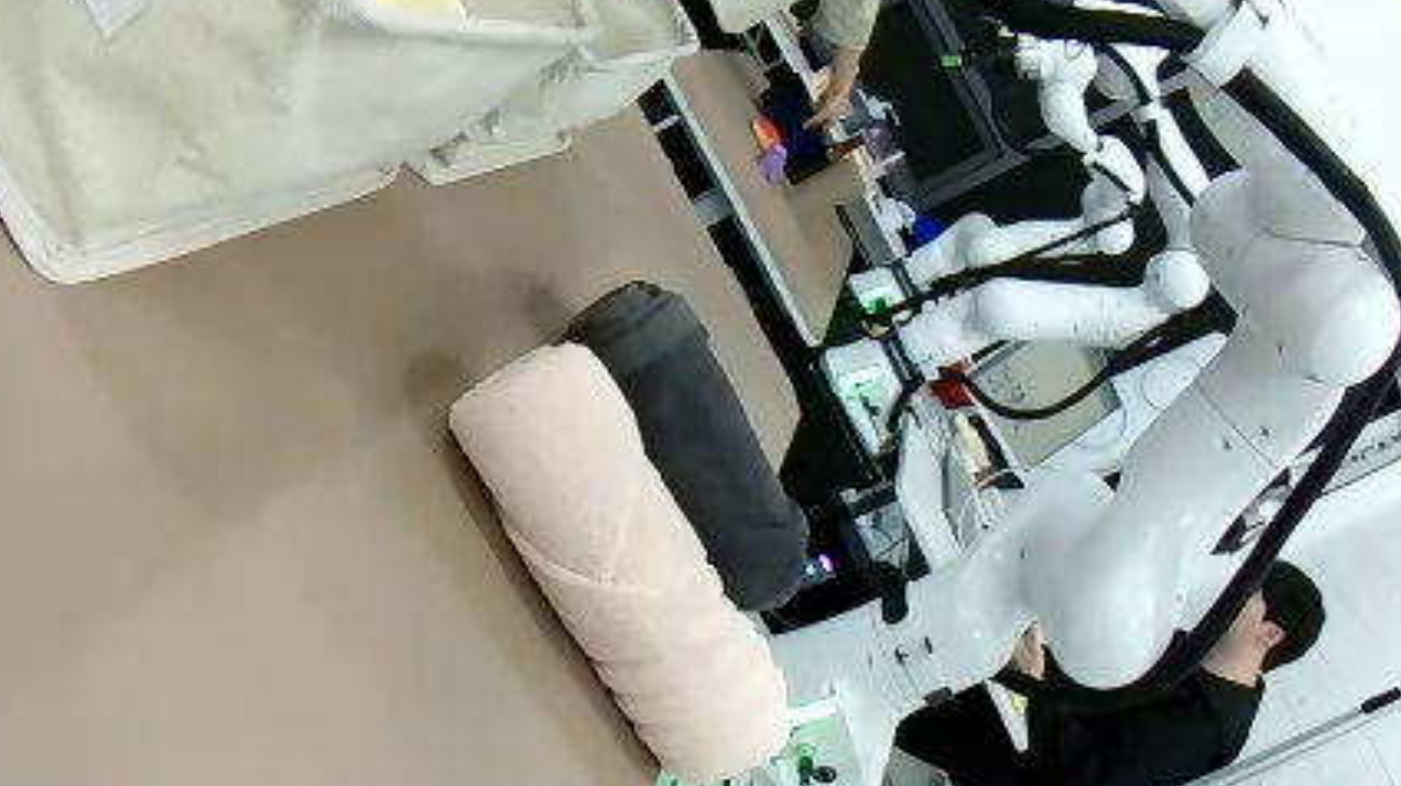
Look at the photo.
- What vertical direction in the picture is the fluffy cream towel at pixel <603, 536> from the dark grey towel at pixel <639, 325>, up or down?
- down
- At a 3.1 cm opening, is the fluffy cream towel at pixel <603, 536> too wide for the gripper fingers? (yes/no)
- yes
